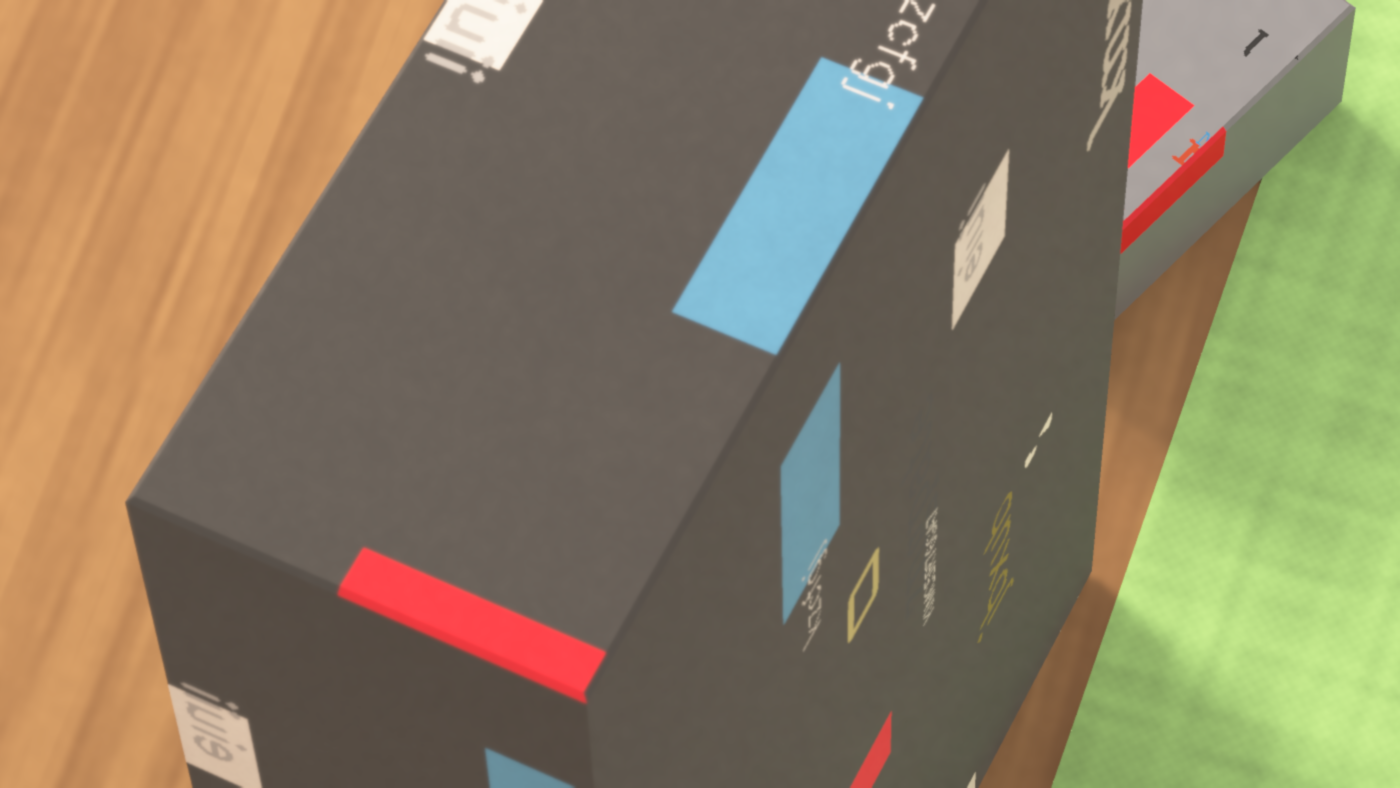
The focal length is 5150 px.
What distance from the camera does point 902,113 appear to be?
2.028 ft

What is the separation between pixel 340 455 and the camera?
595 millimetres

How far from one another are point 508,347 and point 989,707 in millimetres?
228

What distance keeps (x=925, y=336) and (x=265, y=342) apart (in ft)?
0.336

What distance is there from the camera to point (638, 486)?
0.592 meters

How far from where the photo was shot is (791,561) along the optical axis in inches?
25.42

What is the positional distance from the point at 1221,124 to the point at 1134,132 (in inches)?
0.58

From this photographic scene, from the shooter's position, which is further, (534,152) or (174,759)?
(174,759)

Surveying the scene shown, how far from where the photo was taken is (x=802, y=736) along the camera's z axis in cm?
69.2

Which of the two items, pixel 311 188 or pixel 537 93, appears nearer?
pixel 537 93

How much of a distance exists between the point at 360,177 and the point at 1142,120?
0.273 metres

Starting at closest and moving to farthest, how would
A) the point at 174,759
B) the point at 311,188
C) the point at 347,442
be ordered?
the point at 347,442 < the point at 174,759 < the point at 311,188

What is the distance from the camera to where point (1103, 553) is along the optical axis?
85.4cm

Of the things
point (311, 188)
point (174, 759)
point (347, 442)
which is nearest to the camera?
point (347, 442)

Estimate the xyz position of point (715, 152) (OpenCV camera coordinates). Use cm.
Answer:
(0.2, -2.9, 61.6)

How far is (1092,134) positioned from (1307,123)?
0.601 ft

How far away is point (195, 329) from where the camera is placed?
881 mm

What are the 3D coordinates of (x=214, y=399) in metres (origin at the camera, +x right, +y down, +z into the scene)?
(-0.056, 0.001, 0.600)

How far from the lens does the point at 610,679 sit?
0.585m

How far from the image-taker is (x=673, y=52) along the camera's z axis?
0.623 metres

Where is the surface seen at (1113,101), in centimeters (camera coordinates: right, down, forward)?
(5.8, -4.1, 72.0)

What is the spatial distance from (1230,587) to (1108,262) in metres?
0.105
